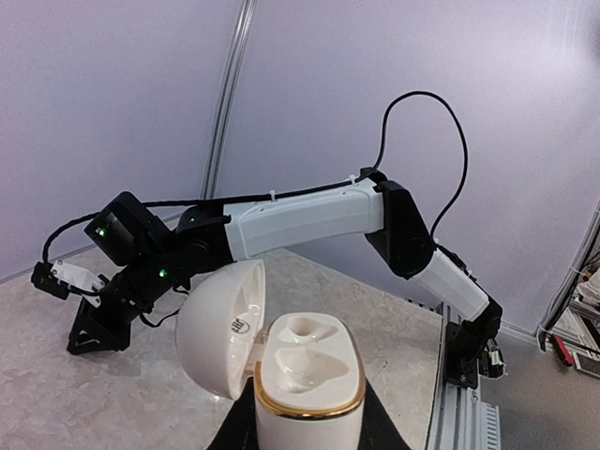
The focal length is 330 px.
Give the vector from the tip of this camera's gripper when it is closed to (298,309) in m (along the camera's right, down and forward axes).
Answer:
(-0.006, 0.108, 0.521)

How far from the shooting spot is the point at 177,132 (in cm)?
77.7

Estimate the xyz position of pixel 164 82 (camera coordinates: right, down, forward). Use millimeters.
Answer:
(-313, -330, 669)

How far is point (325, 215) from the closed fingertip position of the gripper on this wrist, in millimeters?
270

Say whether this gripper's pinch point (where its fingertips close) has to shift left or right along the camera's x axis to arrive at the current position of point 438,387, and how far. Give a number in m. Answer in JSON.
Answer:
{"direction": "right", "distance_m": 0.232}

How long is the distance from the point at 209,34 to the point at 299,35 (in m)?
0.23

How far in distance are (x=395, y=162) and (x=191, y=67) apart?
1.799 feet

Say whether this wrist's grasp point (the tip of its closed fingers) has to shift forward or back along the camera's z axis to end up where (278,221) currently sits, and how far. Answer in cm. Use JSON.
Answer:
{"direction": "forward", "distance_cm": 25.7}

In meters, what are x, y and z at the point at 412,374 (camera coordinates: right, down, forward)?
(0.192, 0.255, 0.507)

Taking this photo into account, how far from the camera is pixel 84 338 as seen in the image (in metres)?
0.35

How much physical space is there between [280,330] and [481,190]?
75.0 cm

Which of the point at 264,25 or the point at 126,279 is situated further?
the point at 264,25

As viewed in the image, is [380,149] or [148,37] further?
[380,149]

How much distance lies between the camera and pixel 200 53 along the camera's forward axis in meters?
0.73

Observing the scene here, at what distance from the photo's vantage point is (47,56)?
1.282 ft

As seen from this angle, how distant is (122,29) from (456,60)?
2.341 ft

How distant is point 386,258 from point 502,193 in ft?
1.56

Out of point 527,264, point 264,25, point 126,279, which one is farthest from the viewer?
point 264,25

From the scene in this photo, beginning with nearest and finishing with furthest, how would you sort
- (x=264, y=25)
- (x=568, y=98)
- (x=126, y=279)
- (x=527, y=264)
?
(x=126, y=279), (x=568, y=98), (x=527, y=264), (x=264, y=25)

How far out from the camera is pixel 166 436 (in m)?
0.31

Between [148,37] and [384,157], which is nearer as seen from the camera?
[148,37]

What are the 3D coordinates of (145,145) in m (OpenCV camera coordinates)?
(-0.359, -0.186, 0.697)

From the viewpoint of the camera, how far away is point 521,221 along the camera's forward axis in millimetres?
661

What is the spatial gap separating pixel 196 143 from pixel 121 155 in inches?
10.02

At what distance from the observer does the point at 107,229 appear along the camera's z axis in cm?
31.9

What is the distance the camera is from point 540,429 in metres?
0.39

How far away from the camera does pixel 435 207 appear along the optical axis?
0.74 meters
